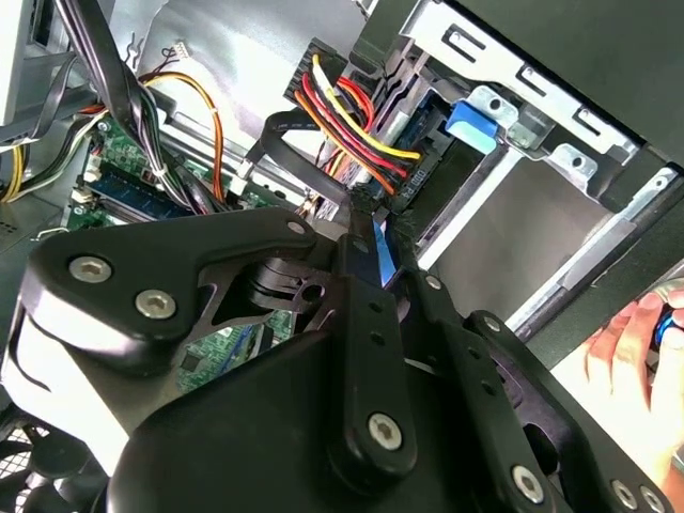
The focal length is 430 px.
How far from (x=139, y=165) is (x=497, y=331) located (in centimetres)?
27.1

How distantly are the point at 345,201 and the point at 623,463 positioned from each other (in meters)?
0.11

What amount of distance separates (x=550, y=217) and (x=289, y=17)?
0.19m

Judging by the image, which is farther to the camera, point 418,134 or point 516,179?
point 516,179

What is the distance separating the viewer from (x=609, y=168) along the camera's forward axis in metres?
0.14

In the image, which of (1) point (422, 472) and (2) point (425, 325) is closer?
(1) point (422, 472)

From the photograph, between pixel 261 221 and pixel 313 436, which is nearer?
pixel 313 436

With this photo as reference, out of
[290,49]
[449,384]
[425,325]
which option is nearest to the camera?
[449,384]

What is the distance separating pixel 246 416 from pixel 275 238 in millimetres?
48

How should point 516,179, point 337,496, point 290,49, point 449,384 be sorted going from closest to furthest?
1. point 337,496
2. point 449,384
3. point 516,179
4. point 290,49

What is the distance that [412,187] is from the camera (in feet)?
0.47

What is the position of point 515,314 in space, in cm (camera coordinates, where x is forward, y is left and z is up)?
(16.4, -6.8, -2.3)

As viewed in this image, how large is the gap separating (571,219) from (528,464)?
0.14m

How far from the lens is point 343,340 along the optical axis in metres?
0.08

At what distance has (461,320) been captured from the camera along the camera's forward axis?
119 millimetres

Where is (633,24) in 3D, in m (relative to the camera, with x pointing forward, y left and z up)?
(0.109, -0.076, 0.060)

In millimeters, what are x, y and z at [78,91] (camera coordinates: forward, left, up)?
(240, 150, 94)

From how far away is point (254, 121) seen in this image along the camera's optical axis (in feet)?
0.96

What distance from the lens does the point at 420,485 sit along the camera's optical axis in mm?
65

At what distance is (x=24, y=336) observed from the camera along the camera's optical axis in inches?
2.70

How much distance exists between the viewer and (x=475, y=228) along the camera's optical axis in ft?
0.90

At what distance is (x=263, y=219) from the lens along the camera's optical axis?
107 millimetres
